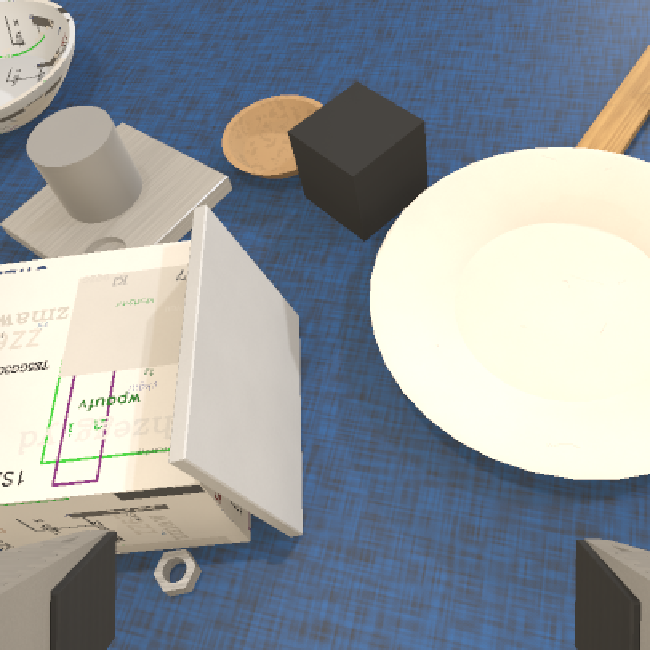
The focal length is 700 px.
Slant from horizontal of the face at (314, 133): 0 deg
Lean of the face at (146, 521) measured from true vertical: 0 deg
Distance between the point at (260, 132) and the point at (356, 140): 3.4 inches
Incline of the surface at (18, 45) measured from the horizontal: 46 deg
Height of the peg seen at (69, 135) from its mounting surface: 1.5 inches
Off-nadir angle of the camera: 34 deg
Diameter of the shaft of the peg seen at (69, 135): 1.6 inches
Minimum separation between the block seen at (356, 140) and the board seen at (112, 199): 1.5 inches
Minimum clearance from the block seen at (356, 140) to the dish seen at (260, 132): 0.2 inches
